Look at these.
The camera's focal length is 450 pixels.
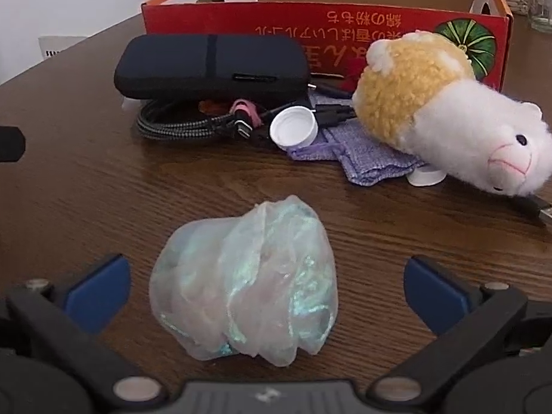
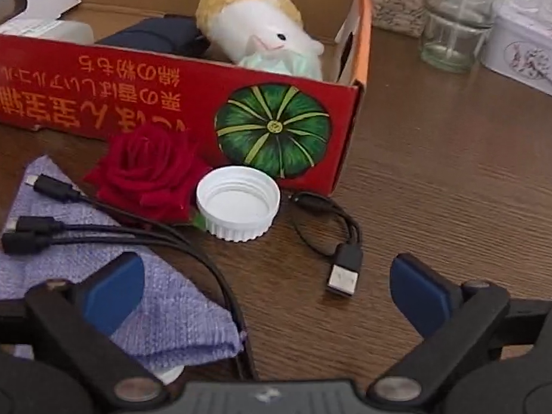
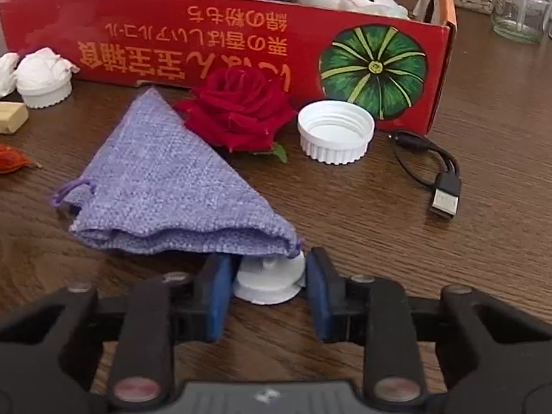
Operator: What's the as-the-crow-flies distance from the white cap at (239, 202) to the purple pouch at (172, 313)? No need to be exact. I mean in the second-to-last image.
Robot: The Euclidean distance from the white cap at (239, 202) to the purple pouch at (172, 313) measures 8 cm.
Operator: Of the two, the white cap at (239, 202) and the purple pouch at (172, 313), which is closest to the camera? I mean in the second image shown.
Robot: From the camera's viewpoint, the closer of the white cap at (239, 202) and the purple pouch at (172, 313) is the purple pouch.
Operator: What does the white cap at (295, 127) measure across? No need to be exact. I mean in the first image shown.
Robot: The white cap at (295, 127) has a width of 3 cm.
